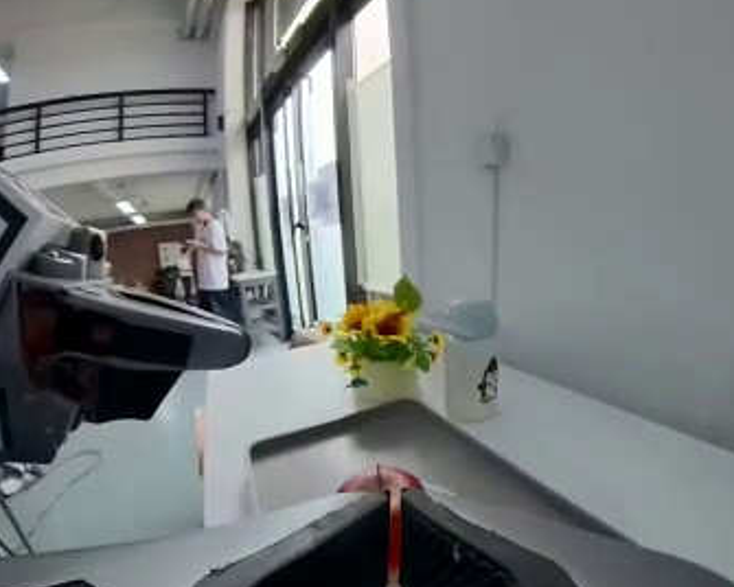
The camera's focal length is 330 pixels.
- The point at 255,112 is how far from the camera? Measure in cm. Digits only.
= 361.0
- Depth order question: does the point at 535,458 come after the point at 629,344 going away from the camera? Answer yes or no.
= no
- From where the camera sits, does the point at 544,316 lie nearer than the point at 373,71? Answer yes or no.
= yes
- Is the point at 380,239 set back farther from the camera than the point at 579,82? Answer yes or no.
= yes
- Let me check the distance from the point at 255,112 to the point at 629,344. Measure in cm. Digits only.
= 421.1
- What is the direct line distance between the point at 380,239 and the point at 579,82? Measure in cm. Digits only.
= 136.0
